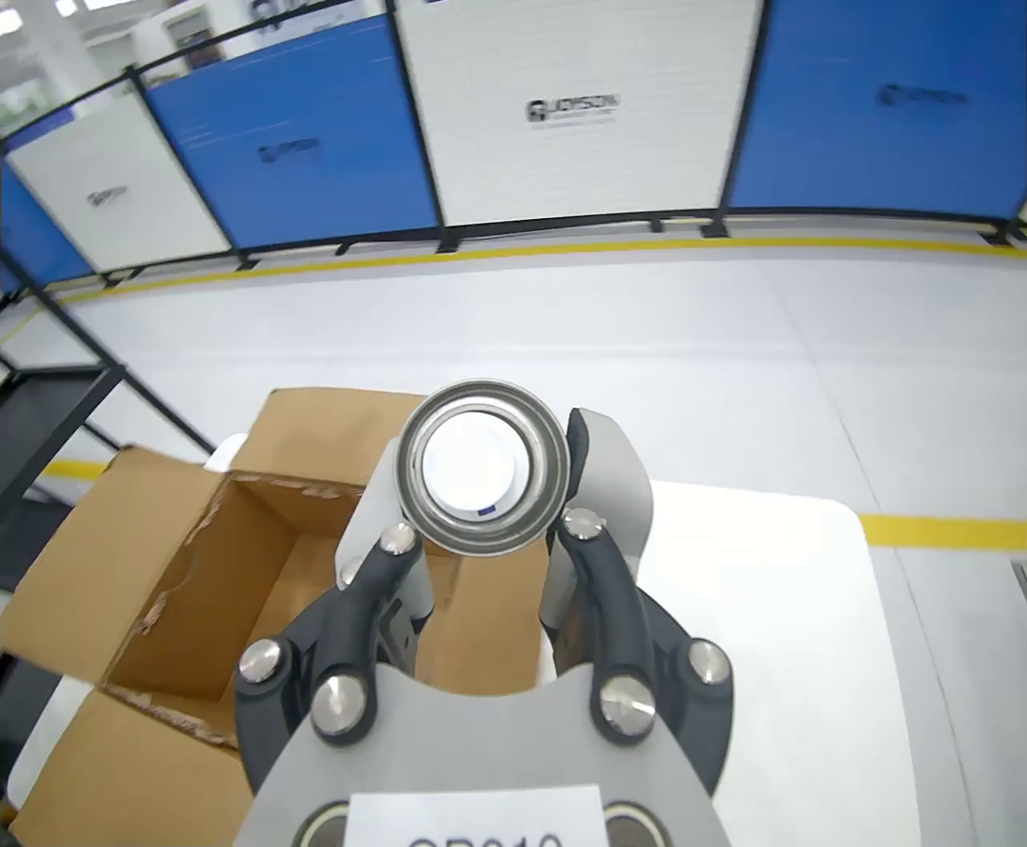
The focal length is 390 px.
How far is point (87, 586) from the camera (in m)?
0.336
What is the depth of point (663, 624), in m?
0.078
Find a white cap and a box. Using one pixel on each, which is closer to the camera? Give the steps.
White cap: pixel (476, 466), depth ≈ 9.1 cm
Box: pixel (176, 563), depth ≈ 37.2 cm
Comparison: 9.1 < 37.2
Answer: white cap
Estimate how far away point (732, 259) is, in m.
1.776
